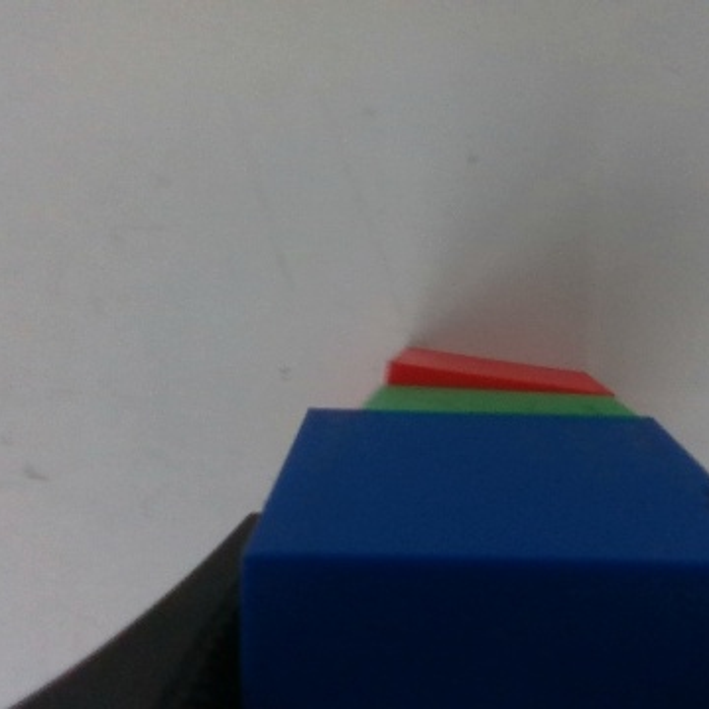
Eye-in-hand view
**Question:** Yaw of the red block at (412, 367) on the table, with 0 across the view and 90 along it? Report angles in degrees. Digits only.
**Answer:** 4

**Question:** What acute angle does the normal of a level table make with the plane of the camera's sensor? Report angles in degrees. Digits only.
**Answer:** 86

